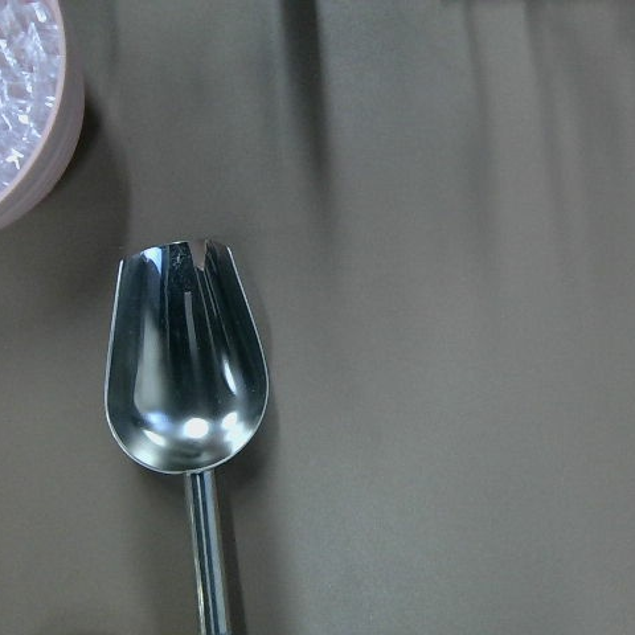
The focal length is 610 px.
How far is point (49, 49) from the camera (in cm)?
34.9
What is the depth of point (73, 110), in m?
0.344
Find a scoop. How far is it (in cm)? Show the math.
Location: (185, 380)
Opposite edges: (115, 437), (250, 437)
Span in pixels = 250 - 115 = 135 px
Physical span ~ 7.9 cm
Depth = focal length * physical span / span in pixels = 610 * 7.9 / 135 = 35.7 cm
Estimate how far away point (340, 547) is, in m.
0.404
